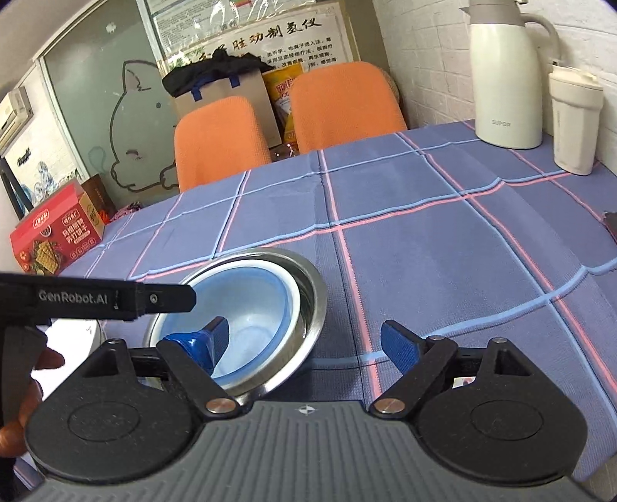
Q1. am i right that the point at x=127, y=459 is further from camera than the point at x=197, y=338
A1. no

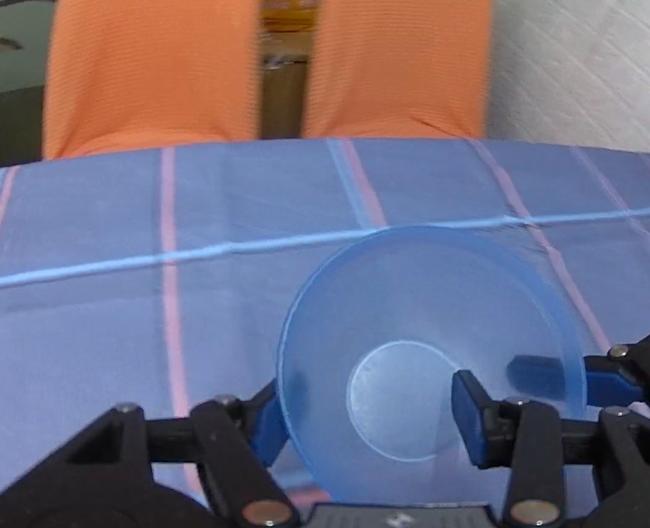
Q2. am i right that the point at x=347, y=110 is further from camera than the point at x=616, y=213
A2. yes

